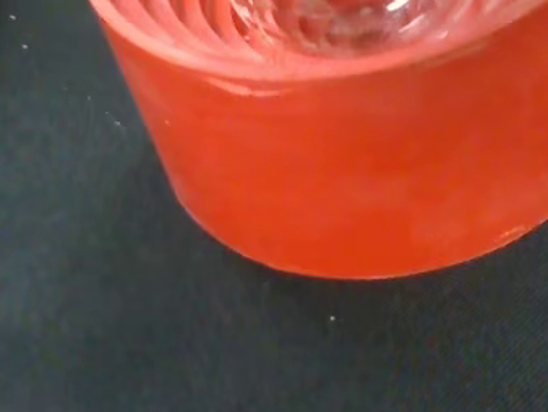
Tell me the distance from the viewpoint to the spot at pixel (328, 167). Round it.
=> It's about 15 cm away.
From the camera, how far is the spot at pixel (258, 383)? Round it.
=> Roughly 16 cm from the viewpoint.
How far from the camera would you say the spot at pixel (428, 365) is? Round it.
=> Its depth is about 16 cm.
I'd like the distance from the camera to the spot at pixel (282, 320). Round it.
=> Estimated at 17 cm.
